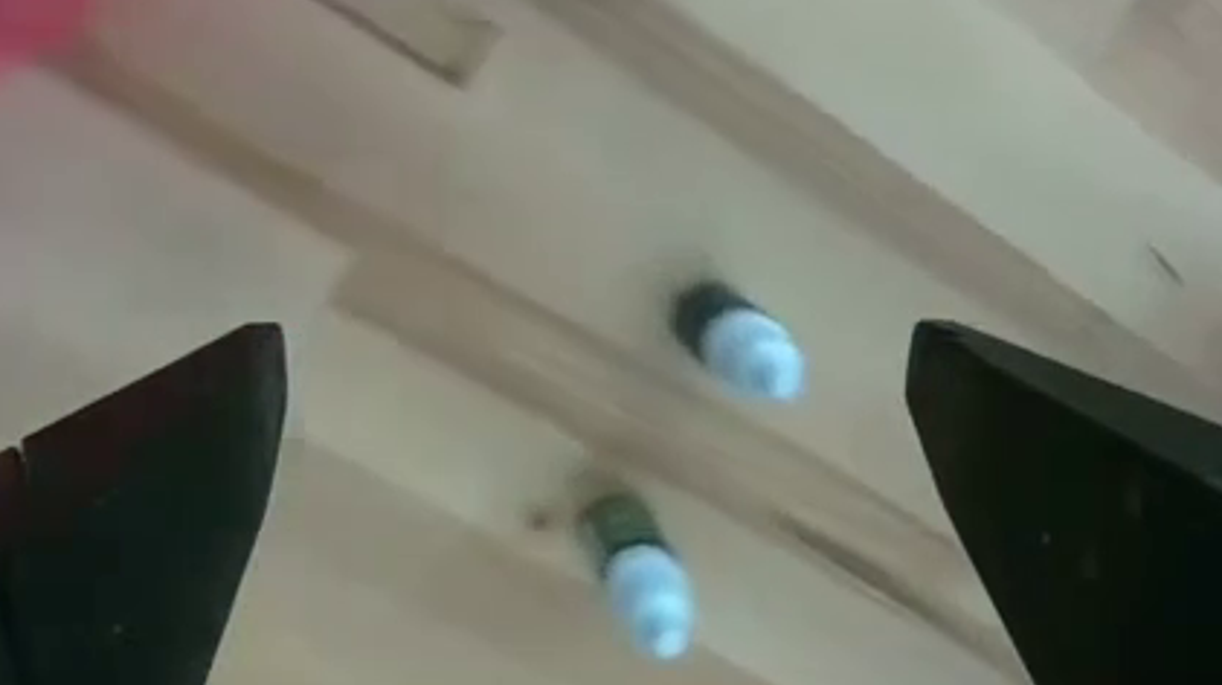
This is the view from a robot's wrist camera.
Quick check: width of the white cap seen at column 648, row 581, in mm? Something like 16 millimeters.
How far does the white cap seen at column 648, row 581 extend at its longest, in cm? Probably 2 centimeters.
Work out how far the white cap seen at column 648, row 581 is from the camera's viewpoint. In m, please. About 0.20 meters.
